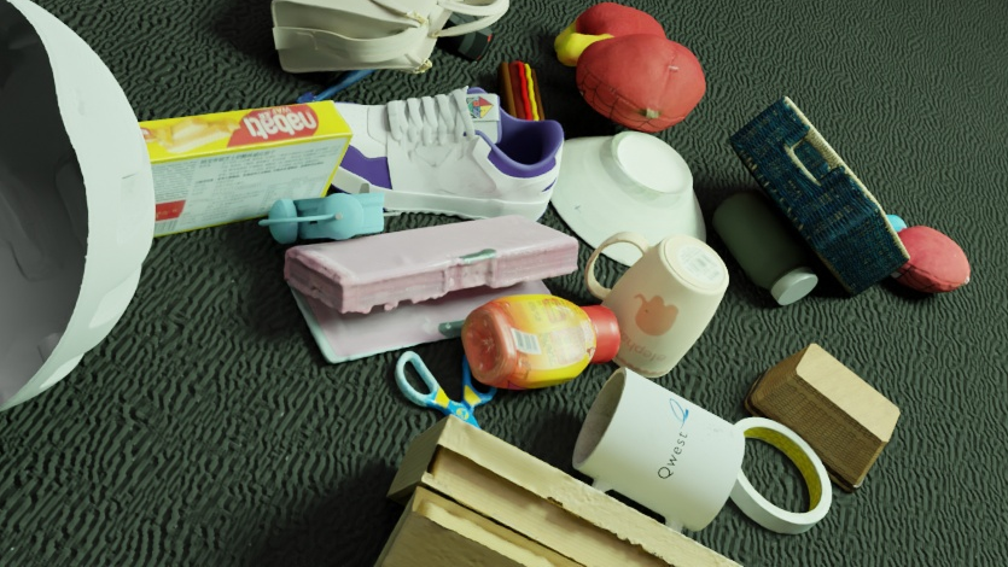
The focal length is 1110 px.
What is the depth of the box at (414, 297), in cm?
89.0
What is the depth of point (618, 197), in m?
1.040
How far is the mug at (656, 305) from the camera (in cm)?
92.8
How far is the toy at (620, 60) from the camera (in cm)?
114.7
